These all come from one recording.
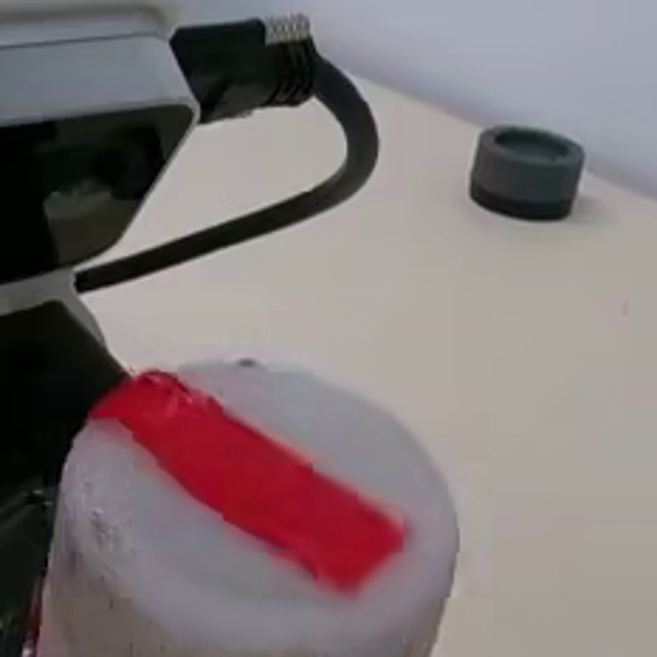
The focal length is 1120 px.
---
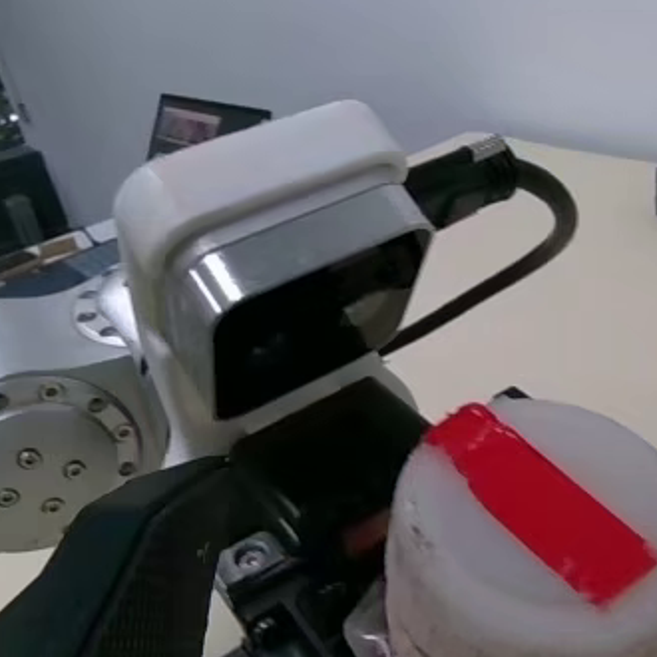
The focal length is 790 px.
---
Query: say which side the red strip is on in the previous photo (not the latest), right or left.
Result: Left
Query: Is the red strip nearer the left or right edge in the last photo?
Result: Right
